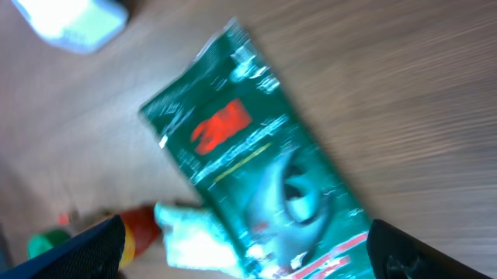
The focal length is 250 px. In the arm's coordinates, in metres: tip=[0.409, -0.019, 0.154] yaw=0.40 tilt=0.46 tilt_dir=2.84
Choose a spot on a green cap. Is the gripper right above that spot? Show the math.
Green cap: at (45, 240)
Spot straight below the gripper: (304, 155)
Offset right in the image ≈ -0.301 m
Offset up in the image ≈ -0.120 m
Image right, in the arm's axes = (cos(yaw), sin(yaw)) = (cos(0.40), sin(0.40)) = (0.921, 0.389)
Image up, in the arm's axes = (-sin(yaw), cos(yaw)) = (-0.389, 0.921)
Move = offset right × image right + offset up × image up = -0.301 × (0.921, 0.389) + (-0.120) × (-0.389, 0.921) = (-0.231, -0.228) m
Goal = tip + move = (0.409, -0.019) + (-0.231, -0.228) = (0.178, -0.247) m
Distance to move = √((-0.231)² + (-0.228)²) = 0.325 m
Lined up (within 0.02 m)? 0.325 ≥ 0.02, so no
